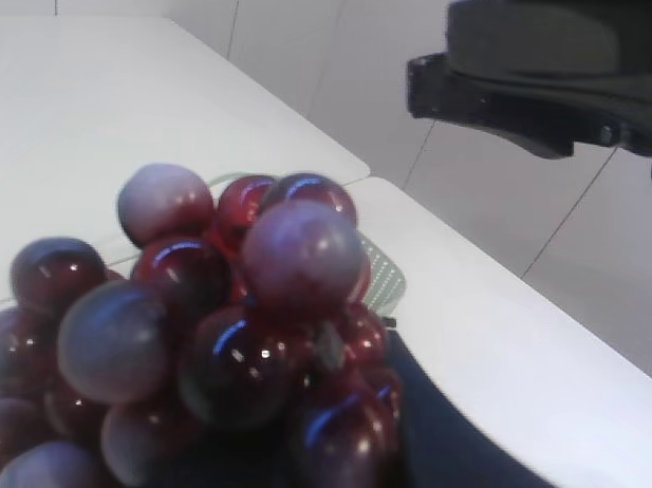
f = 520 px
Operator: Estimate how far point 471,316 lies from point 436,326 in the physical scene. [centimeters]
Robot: 6.1
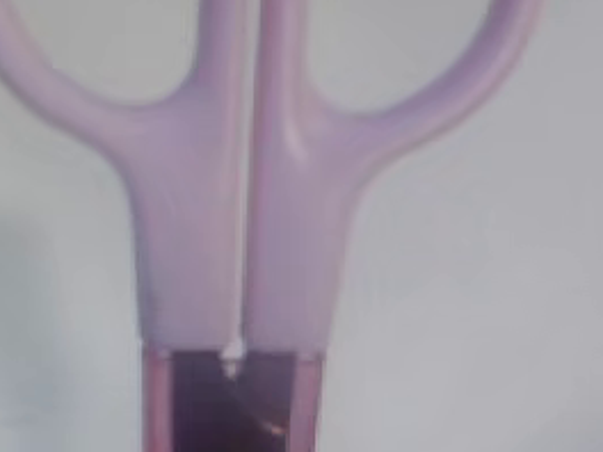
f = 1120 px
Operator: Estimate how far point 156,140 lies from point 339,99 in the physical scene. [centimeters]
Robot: 12.9
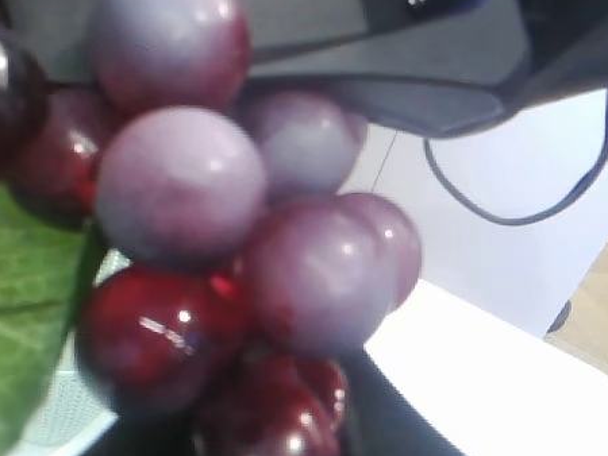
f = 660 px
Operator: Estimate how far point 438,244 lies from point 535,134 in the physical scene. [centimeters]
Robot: 30.8
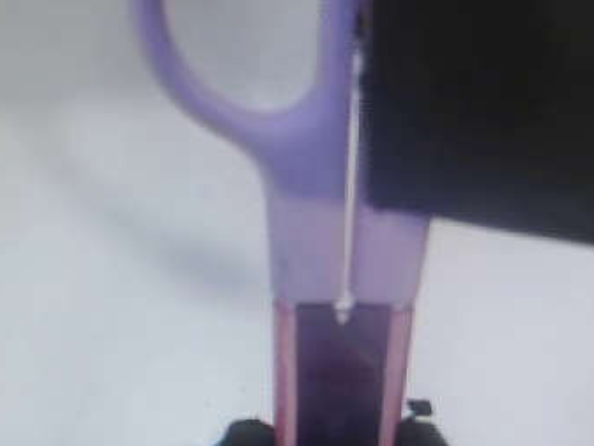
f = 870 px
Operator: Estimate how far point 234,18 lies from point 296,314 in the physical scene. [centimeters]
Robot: 26.3
